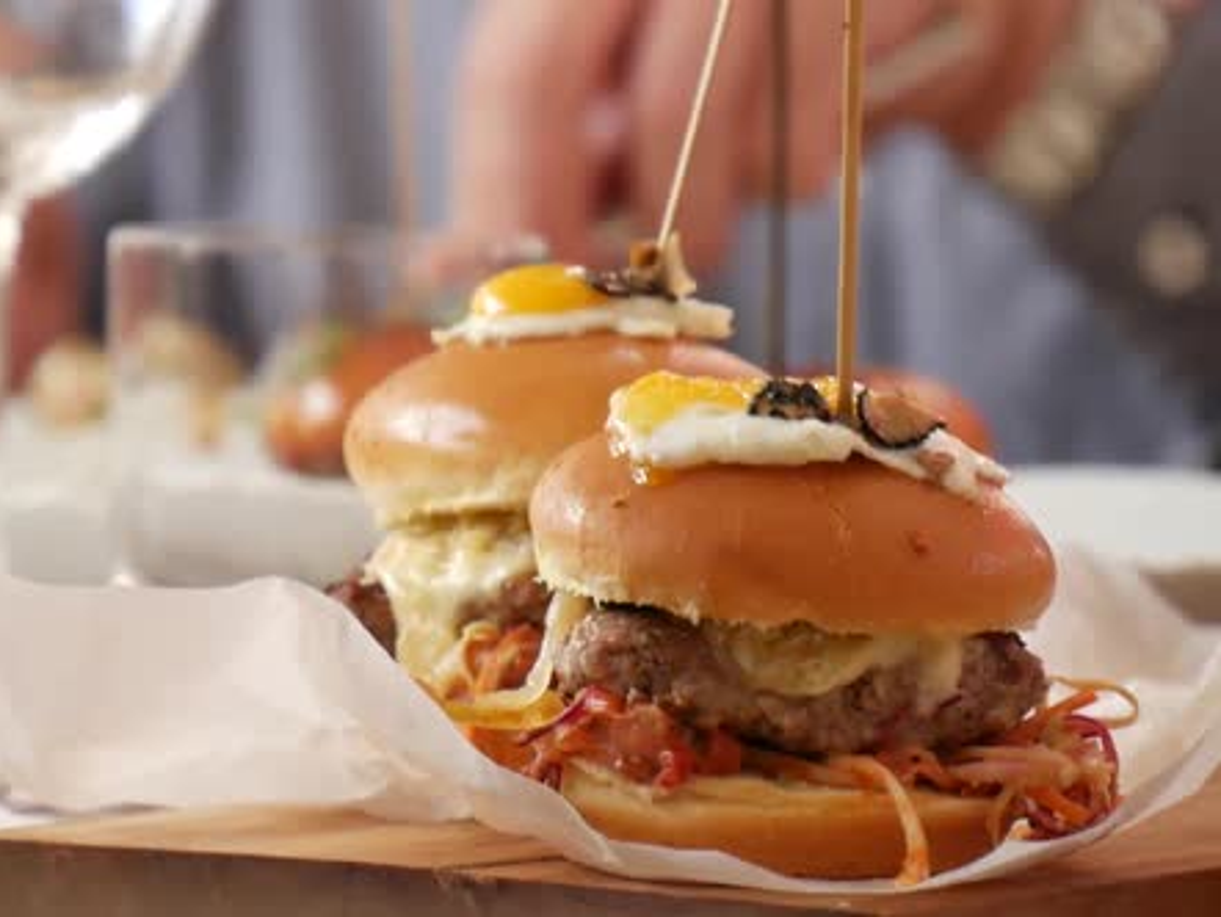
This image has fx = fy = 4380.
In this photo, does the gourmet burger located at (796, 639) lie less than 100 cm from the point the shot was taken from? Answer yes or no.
yes

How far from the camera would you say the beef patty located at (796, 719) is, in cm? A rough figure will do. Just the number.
65

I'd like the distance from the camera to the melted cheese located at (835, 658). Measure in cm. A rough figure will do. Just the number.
65

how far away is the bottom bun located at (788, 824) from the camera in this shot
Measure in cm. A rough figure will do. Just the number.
65

